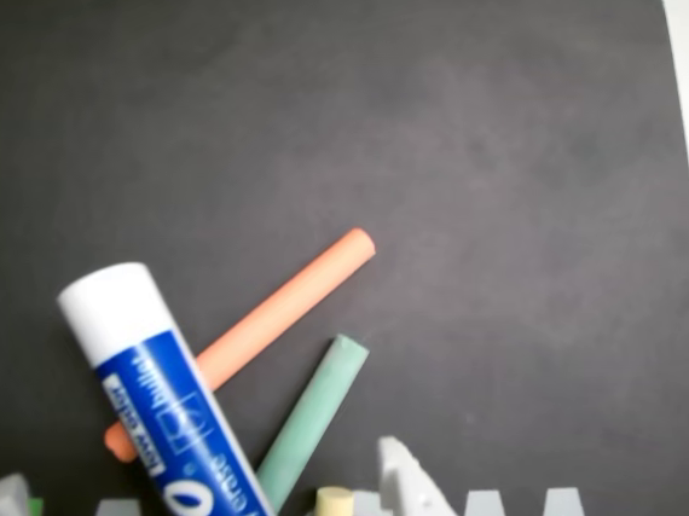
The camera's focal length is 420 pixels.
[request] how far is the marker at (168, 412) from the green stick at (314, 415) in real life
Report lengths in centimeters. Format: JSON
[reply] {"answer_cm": 3.6}
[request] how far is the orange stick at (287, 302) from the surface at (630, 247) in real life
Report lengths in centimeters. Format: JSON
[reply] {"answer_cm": 11.3}
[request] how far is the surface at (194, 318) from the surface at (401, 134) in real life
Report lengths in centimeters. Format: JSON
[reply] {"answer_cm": 8.2}
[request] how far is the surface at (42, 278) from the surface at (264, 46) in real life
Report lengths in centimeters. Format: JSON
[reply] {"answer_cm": 9.1}
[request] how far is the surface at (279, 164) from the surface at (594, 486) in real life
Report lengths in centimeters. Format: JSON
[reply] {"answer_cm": 13.2}
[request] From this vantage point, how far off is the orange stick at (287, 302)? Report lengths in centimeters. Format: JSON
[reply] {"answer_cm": 11.0}
